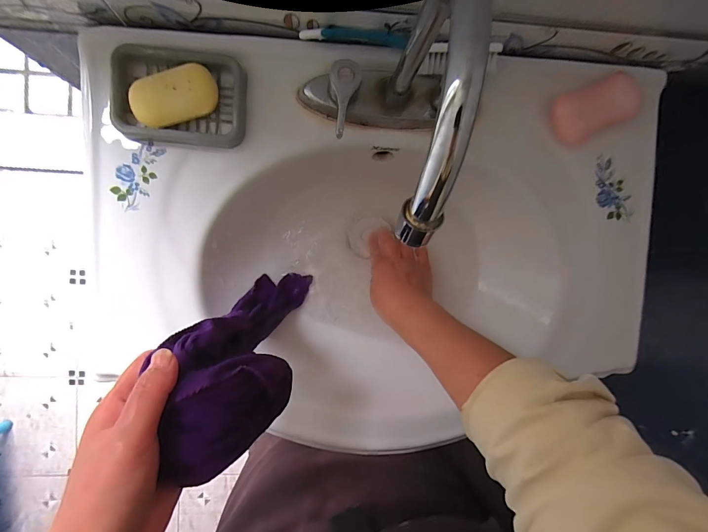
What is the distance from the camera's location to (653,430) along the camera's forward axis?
1.719 ft

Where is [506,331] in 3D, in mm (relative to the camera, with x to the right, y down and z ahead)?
(185, 79, 441)

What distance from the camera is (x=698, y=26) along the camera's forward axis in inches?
17.86

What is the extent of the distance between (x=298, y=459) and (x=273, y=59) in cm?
45.6

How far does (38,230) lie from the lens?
1.06 m

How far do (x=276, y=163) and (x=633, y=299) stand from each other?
422 millimetres

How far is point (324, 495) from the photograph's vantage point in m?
0.40

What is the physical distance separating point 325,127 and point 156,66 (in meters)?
0.17

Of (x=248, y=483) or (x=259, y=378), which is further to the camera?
(x=248, y=483)

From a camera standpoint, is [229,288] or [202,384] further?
[229,288]

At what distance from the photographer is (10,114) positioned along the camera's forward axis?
40.57 inches

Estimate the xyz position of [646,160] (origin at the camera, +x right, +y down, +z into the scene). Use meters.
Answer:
(0.321, -0.115, 0.401)

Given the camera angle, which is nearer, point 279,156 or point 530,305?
point 279,156

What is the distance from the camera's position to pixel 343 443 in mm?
388

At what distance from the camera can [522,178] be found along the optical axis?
0.41 meters

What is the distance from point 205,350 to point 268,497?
0.905 ft

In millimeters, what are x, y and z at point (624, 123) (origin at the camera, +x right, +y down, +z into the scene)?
(286, -150, 385)

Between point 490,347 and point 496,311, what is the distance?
0.458 feet

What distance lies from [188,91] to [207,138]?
0.04m

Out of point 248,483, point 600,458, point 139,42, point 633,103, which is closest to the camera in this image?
point 600,458

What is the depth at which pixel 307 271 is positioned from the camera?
46.7cm

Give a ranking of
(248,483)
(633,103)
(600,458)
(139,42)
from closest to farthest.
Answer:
(600,458)
(139,42)
(633,103)
(248,483)

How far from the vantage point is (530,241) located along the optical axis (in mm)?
421
